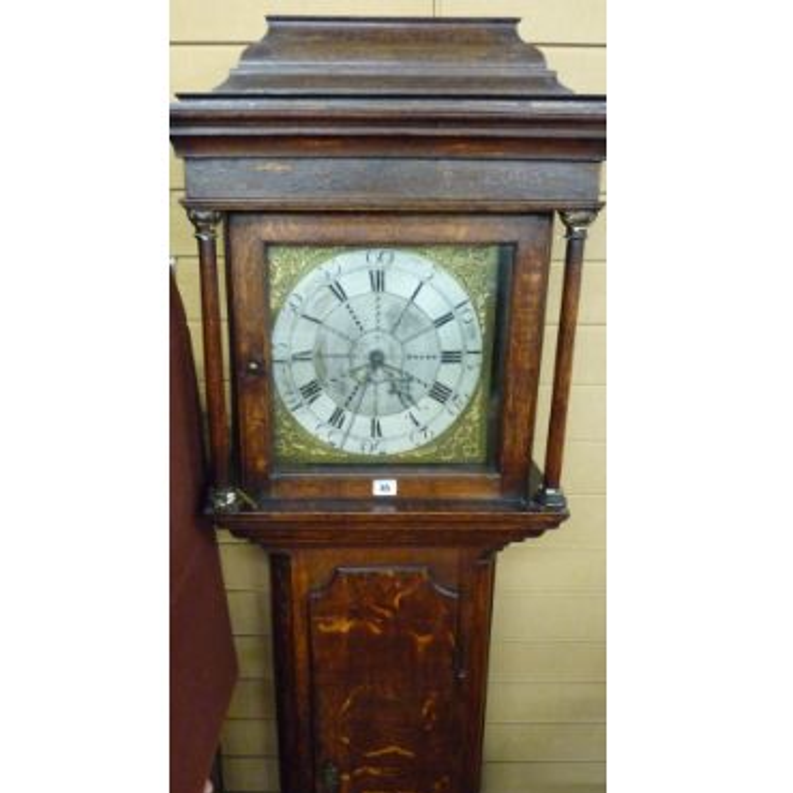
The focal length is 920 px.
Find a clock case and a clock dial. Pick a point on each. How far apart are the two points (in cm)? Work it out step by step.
Clock case: pixel (506, 356), depth ~ 120.4 cm
Clock dial: pixel (378, 352), depth ~ 121.5 cm
Offset in the image plane ~ 16.9 cm
Depth offset = 121.5 - 120.4 = 1.1 cm
Total distance = sqrt(offset in the image plane**2 + depth offset**2) = sqrt(16.9**2 + 1.1**2) = 16.9 cm
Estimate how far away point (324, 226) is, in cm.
115.6
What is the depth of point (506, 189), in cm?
113.0
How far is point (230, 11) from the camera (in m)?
1.356
